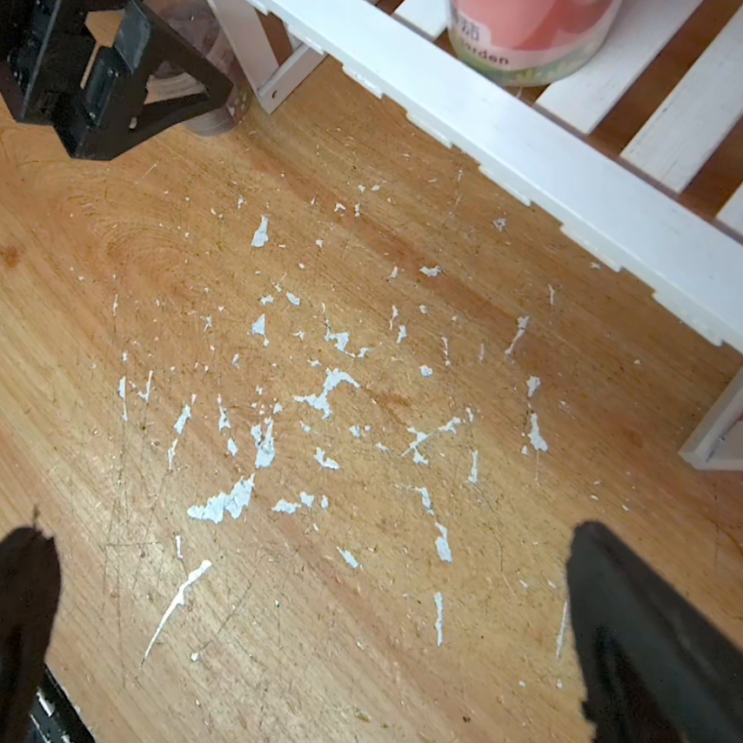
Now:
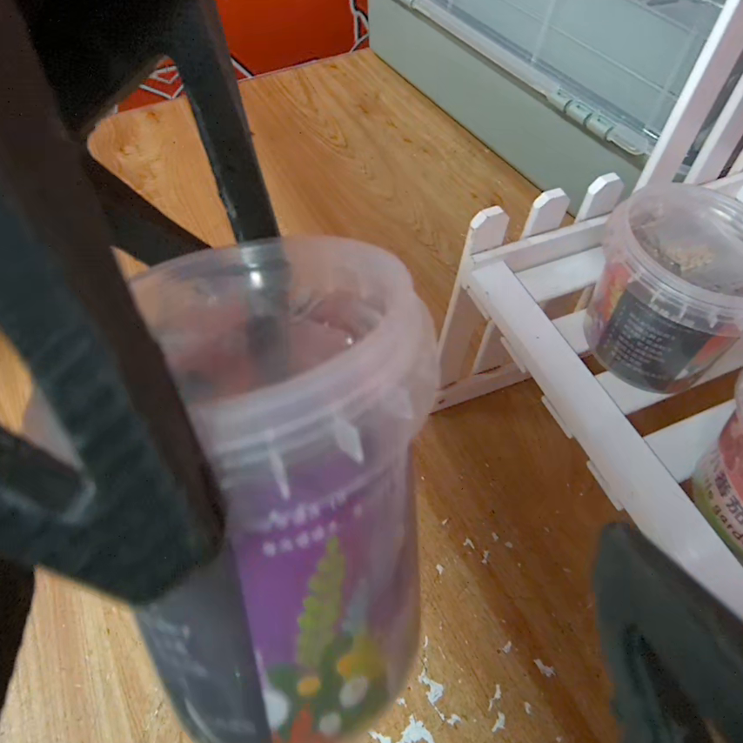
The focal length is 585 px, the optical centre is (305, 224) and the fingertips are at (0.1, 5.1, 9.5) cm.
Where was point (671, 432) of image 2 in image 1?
out of view
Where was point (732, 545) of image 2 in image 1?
[485, 70]
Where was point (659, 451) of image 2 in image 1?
[413, 20]
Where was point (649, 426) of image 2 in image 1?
out of view
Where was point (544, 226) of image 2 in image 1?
out of view
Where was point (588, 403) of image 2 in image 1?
[328, 9]
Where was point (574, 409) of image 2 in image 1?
[314, 25]
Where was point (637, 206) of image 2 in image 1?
out of view
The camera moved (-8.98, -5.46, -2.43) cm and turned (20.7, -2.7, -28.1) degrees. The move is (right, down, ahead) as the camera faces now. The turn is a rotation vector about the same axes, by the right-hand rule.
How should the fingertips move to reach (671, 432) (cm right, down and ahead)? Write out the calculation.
In image 1: out of view, so can't triangulate
Estimated depth ≈ 25.2 cm
Right of the camera ≈ 15.8 cm
Down from the camera ≈ 8.4 cm
Offset = (right, down, depth) − fingertips = (15.8, 8.4, 25.2) − (0.1, 5.1, 9.5) = (15.7, 3.3, 15.7) cm
Would the fingertips close on that exact spot? no
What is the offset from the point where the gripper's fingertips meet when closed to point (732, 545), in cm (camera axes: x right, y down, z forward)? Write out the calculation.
In image 1: (485, 70)
Lens distortion: small
Without the rotation = (485, 70) rotated by (-20.7, 2.7, 28.1) degrees = (515, 387)
Shift in x = 515 − 732 = -217 px
Pixels from centre = 515 − 305 = 210 px
Depth = (focal length × move right − pixels from centre × move ahead) / shift = (585 × (-8.98) − 210 × (-2.43)) / (-217) = (-5253.3 − (-510.3)) / (-217) = -4743 / (-217) = 21.9 cm
Right of the camera ≈ 16.0 cm
Down from the camera ≈ 11.3 cm
Offset = (right, down, depth) − fingertips = (16.0, 11.3, 21.9) − (0.1, 5.1, 9.5) = (15.9, 6.2, 12.4) cm
Would the fingertips close on that exact spot? no
